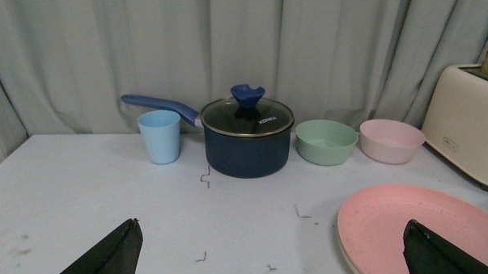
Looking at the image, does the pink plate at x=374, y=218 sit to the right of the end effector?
yes
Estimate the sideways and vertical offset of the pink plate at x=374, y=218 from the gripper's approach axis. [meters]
right 0.193 m, down 0.246 m
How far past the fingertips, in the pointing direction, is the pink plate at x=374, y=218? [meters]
0.280 m
